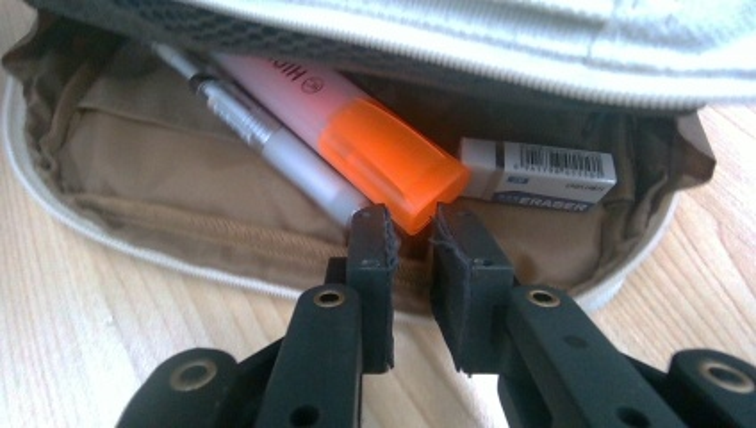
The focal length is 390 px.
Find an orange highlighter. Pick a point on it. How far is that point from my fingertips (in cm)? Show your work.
Where the fingertips would meet: at (408, 236), depth ≈ 11.2 cm
Orange highlighter: at (407, 175), depth ≈ 9.2 cm
Ahead = object depth - fingertip depth = 9.2 - 11.2 = -2.0 cm
Right of the fingertips ≈ -0.2 cm
Down from the fingertips ≈ -1.5 cm
Distance = sqrt(ahead^2 + right^2 + down^2) = sqrt((-2.0)^2 + (-0.2)^2 + (-1.5)^2) = 2.5 cm
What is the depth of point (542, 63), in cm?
6.6
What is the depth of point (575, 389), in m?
0.049
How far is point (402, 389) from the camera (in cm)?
11.0
